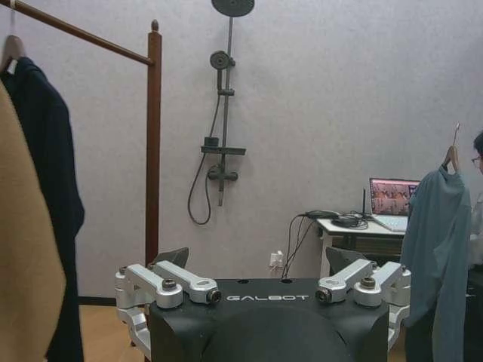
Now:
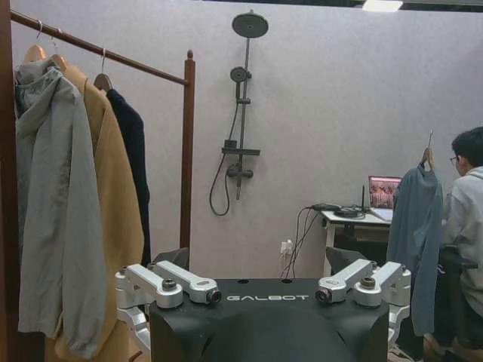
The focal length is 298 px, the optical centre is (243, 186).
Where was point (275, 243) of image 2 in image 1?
[263, 255]
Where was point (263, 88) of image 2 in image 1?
[249, 78]
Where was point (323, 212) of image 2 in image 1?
[319, 220]
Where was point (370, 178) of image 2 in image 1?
[372, 180]
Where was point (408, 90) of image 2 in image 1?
[411, 81]
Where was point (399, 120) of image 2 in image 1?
[401, 115]
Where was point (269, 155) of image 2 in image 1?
[256, 155]
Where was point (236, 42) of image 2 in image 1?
[217, 23]
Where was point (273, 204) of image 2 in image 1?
[261, 210]
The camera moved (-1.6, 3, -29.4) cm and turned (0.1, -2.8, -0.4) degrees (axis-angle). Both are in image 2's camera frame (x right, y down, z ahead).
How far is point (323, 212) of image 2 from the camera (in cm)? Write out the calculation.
Match in image 1: (319, 220)
Lens distortion: small
With the camera's turn undone = (319, 220) rotated by (-0.1, 2.8, 0.4) degrees = (334, 222)
Parallax in x = 334 − 323 = 11 px
Pixels from centre = 334 − 243 = 91 px
Depth = (focal length × move right − pixels from centre × move ahead) / parallax = (298 × (-1.6) − 91 × (-29.4)) / 11 = (-476.8 − (-2675.4)) / 11 = 2198.6 / 11 = 199.9 cm
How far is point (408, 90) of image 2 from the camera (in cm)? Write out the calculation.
Match in image 1: (411, 81)
Lens distortion: small
With the camera's turn undone = (411, 81) rotated by (-0.1, 2.8, 0.4) degrees = (431, 80)
Parallax in x = 431 − 408 = 23 px
Pixels from centre = 431 − 243 = 188 px
Depth = (focal length × move right − pixels from centre × move ahead) / parallax = (298 × (-1.6) − 188 × (-29.4)) / 23 = (-476.8 − (-5527.2)) / 23 = 5050.4 / 23 = 219.6 cm
